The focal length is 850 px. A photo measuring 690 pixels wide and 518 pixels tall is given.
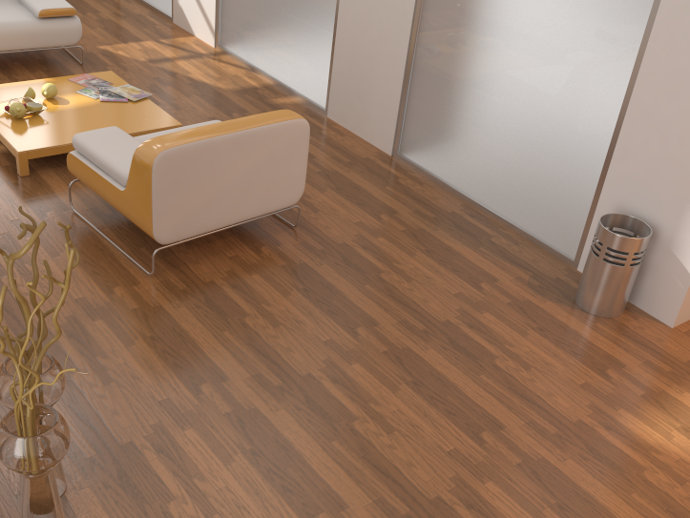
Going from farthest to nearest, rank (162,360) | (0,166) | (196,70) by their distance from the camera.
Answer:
1. (196,70)
2. (0,166)
3. (162,360)

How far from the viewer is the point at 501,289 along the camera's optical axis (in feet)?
14.0

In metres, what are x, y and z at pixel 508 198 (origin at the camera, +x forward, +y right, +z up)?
(4.82, 0.92, 0.34)

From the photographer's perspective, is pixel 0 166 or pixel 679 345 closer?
pixel 679 345

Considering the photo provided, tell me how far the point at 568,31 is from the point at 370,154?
5.37ft

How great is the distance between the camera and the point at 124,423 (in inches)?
124

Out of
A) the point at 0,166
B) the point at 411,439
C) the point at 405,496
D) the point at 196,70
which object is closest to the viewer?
the point at 405,496

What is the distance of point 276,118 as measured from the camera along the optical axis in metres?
4.10

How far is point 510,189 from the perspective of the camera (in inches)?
189

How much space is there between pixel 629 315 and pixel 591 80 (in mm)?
1170

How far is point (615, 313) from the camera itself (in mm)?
4138

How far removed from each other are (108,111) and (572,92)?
109 inches

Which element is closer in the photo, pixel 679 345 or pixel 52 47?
pixel 679 345

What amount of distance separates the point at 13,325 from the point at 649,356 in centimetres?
283

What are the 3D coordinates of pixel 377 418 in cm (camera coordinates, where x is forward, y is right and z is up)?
(332, 13, -63)

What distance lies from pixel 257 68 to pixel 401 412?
3919 mm

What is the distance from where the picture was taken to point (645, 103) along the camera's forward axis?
397cm

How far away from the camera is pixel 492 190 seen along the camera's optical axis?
4.90m

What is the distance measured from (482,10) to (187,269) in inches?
83.8

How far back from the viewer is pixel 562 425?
3409mm

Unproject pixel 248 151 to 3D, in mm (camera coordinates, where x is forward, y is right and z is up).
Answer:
(4021, -455, 507)

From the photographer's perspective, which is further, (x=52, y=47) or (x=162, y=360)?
(x=52, y=47)

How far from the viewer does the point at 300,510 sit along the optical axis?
2.87m
